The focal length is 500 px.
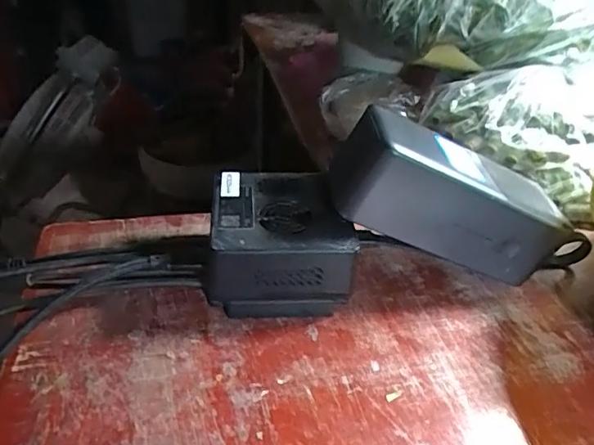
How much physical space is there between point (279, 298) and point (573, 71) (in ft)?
0.916

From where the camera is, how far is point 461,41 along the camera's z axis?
0.367 meters

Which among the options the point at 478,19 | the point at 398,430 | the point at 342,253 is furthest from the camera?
the point at 478,19

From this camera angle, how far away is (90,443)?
0.705 feet

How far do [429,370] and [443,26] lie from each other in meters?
0.250

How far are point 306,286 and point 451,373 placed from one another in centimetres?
8.6

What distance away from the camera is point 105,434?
0.716 ft

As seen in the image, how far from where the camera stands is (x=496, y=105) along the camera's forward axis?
357 mm

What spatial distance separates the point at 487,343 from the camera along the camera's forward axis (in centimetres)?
27.1

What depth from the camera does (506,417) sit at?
236mm

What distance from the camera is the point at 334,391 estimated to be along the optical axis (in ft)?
0.796

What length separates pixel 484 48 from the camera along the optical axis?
0.368m

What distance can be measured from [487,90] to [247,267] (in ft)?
0.772

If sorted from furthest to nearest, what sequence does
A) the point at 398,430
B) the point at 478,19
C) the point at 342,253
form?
the point at 478,19
the point at 342,253
the point at 398,430

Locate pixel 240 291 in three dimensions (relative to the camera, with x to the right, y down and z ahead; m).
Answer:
(-0.029, 0.036, 0.263)

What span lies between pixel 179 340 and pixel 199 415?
0.045 meters

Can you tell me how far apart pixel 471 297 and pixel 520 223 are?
0.054m

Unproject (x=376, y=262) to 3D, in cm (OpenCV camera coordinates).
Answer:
(5.0, 2.5, 31.6)

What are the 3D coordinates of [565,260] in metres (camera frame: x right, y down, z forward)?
(0.175, 0.025, 0.328)

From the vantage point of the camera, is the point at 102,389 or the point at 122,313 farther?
the point at 122,313

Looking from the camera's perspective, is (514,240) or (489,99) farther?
(489,99)

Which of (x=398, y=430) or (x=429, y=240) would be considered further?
(x=429, y=240)

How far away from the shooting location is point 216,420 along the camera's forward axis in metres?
0.227
